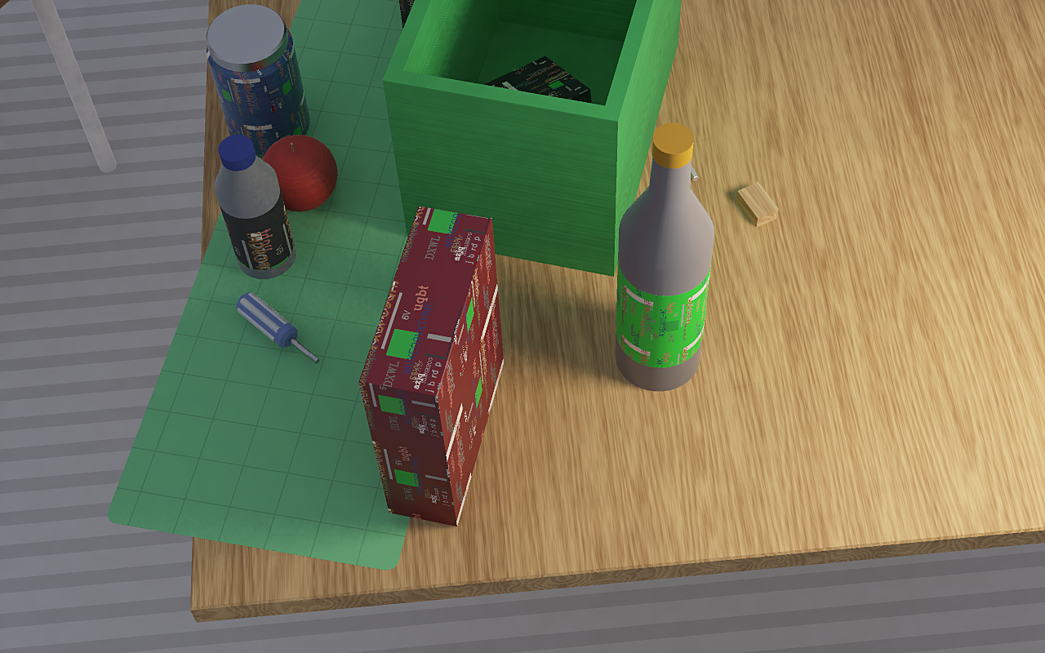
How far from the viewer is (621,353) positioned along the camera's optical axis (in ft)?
4.529

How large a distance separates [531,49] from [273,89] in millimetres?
285

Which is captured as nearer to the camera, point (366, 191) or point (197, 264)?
point (366, 191)

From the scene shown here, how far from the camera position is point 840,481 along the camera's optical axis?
134.1 cm

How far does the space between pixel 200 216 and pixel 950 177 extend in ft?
4.438

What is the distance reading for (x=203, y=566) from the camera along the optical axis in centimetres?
131.8

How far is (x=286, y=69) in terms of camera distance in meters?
1.476

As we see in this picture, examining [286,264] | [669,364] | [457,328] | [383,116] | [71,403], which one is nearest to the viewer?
[457,328]

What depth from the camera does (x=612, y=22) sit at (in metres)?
1.600

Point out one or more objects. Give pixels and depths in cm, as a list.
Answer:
- screwdriver (271,323): 142.0 cm
- block (757,204): 148.5 cm

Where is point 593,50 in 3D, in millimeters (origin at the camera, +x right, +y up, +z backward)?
(73, 282, -1614)

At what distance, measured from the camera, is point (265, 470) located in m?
1.365

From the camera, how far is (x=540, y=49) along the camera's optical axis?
5.306 feet

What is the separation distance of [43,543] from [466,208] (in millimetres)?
1066

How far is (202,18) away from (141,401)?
768mm

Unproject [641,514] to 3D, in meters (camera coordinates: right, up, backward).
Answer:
(0.100, -0.158, -1.330)

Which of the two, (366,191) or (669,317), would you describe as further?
(366,191)

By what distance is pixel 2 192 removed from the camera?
2545mm
